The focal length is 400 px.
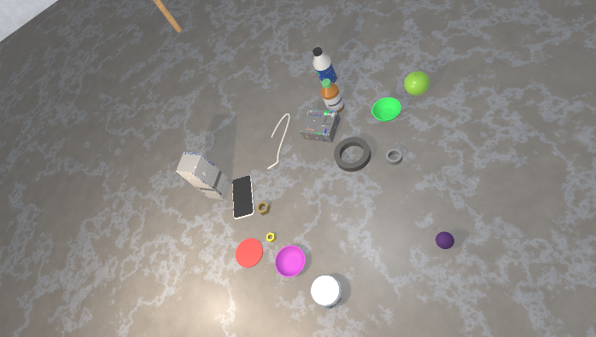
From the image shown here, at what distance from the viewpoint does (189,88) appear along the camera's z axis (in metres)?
1.722

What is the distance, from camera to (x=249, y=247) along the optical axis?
1251 mm

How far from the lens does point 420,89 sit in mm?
1270

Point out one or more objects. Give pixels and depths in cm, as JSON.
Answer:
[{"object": "box", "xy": [320, 124], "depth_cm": 133.4}, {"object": "phone", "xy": [242, 197], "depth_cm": 134.4}]

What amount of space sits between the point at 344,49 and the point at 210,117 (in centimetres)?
58.6

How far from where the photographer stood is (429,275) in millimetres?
1052

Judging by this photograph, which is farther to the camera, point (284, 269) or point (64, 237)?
point (64, 237)

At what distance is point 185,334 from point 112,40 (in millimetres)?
1681

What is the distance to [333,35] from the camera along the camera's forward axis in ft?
5.180

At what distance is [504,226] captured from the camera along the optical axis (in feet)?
3.448

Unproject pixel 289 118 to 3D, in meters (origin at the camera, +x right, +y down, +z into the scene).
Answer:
(-0.034, -0.182, 1.445)

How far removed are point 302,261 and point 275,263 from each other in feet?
0.264

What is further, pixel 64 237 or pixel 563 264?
pixel 64 237

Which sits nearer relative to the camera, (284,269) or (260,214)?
(284,269)

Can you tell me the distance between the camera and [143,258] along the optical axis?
4.499 ft

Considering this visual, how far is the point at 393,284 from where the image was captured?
1.069 metres

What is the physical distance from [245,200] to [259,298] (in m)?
0.325

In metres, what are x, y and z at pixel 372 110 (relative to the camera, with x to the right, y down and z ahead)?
(0.240, -0.188, 1.310)
